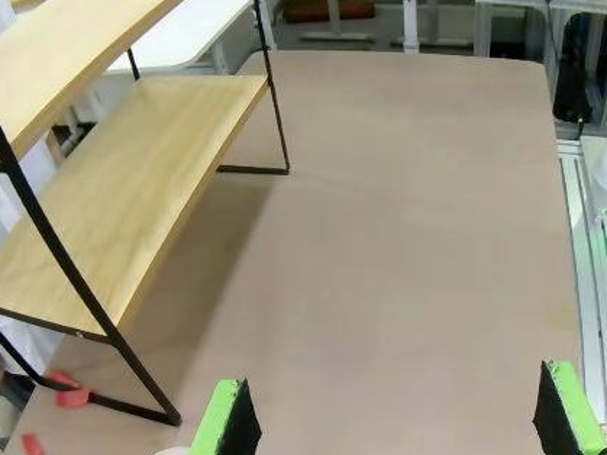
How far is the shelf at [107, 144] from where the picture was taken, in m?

0.605 m, roughly.

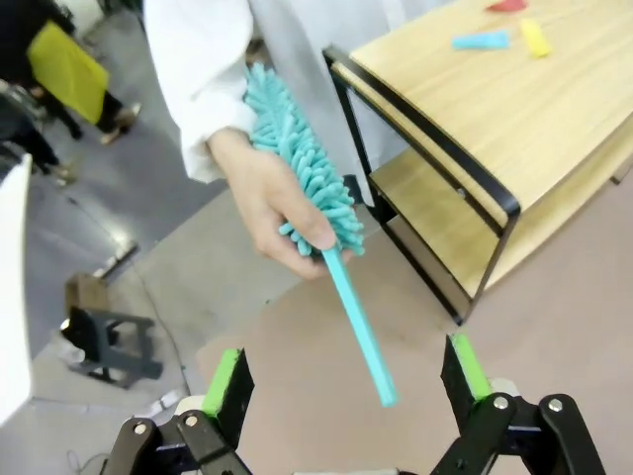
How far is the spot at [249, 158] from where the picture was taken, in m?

0.305 m, roughly.

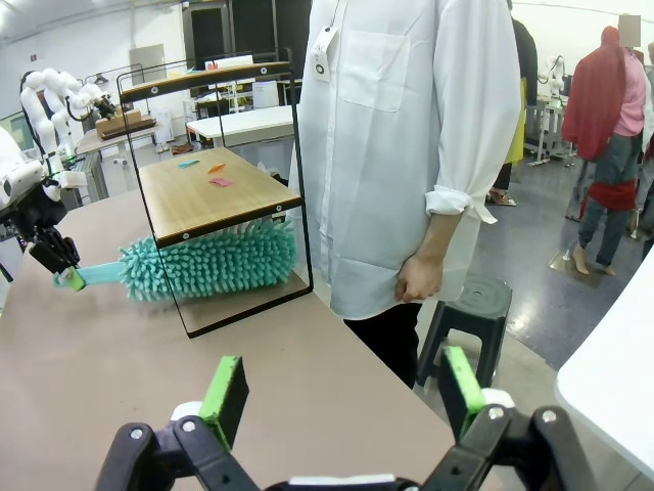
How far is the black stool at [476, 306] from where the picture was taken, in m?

1.177 m, roughly.

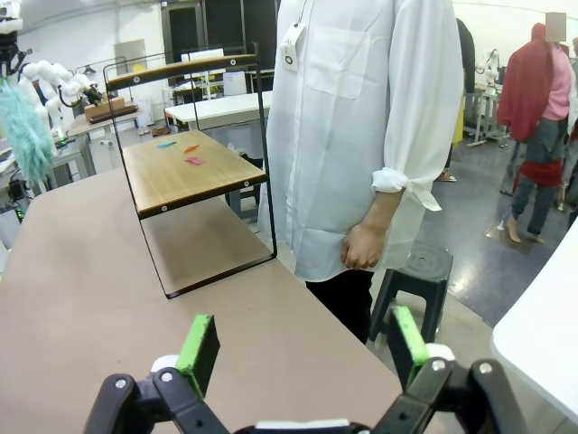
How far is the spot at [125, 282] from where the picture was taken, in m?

0.535 m, roughly.

